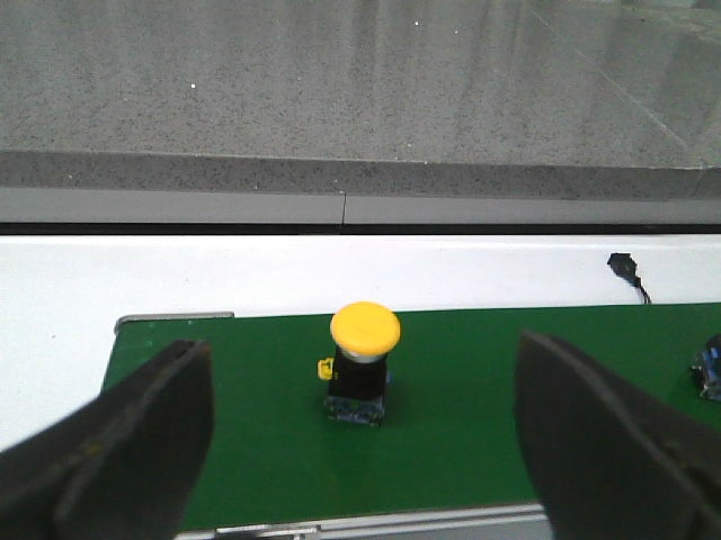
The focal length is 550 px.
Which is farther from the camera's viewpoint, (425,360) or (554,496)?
(425,360)

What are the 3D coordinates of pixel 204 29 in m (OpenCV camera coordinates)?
(-0.219, -0.301, 0.777)

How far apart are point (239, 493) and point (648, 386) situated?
0.277 metres

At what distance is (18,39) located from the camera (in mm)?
686

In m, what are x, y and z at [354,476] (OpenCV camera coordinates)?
(-0.004, 0.130, 0.311)

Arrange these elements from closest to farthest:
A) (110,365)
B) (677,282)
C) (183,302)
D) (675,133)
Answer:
(110,365)
(183,302)
(677,282)
(675,133)

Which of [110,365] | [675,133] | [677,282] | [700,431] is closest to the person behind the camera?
[700,431]

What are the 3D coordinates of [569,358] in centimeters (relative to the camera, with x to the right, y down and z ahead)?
(3.6, 1.9, 9.5)

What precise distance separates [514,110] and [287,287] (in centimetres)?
34.8

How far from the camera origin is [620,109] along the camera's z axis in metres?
0.685

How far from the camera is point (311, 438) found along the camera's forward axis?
0.328m

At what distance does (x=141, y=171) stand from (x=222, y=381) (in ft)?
0.836

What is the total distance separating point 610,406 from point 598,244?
0.586m

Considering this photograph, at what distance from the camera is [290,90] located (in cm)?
64.4

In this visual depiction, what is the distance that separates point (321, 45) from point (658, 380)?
0.598 metres

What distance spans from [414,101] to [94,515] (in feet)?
2.068

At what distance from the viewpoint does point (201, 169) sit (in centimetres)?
52.3

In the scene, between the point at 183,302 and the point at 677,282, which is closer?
the point at 183,302

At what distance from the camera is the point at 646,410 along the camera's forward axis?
0.259ft

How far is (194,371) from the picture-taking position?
0.097 metres

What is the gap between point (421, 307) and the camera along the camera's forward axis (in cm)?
51.9

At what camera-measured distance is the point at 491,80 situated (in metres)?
0.729

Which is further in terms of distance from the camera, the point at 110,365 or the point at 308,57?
the point at 308,57
